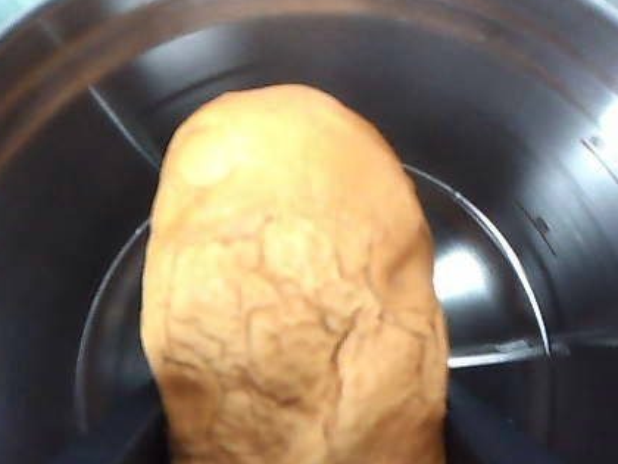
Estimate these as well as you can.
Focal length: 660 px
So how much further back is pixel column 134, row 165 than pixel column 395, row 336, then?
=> 6 centimetres
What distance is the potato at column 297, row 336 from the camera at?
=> 9 centimetres
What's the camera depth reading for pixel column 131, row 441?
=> 9 centimetres
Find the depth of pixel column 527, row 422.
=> 16 centimetres
